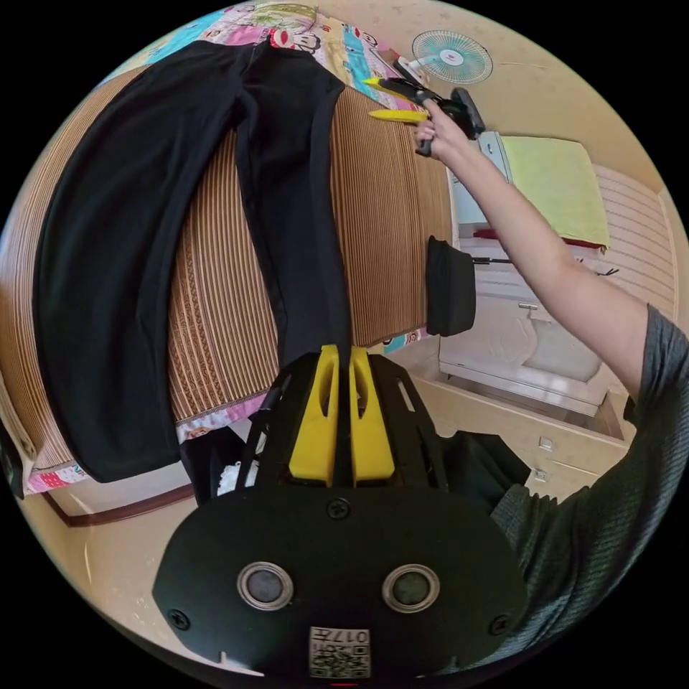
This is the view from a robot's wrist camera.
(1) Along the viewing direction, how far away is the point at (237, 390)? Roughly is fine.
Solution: 26 cm
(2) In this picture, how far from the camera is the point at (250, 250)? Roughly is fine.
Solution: 24 cm
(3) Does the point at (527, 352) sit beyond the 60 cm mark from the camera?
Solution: yes
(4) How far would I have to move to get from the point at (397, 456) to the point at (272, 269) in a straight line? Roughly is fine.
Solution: 27 cm
